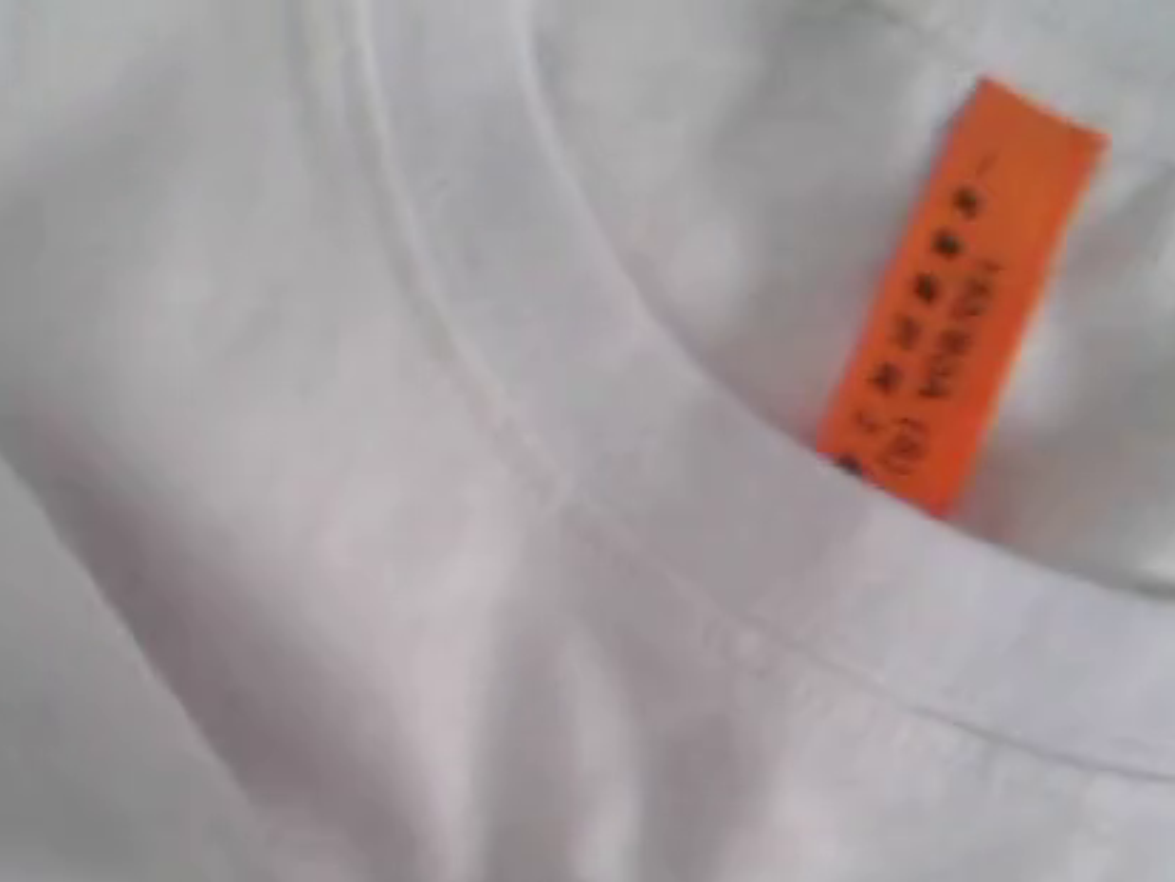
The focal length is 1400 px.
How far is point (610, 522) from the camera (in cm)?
14.9
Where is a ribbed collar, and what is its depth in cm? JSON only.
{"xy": [772, 527], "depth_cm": 14.8}
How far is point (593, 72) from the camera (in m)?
0.153
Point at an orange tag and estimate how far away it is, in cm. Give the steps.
Position in the image: (965, 297)
Edge pixels: (879, 485), (1041, 106)
Size in the image = √((1041 − 879)² + (485 − 106)²) = 412 px
True size ≈ 4.4 cm
Depth = focal length × true size / size in the image = 1400 × 4.4 / 412 = 15.0 cm
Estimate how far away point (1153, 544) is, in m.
0.145
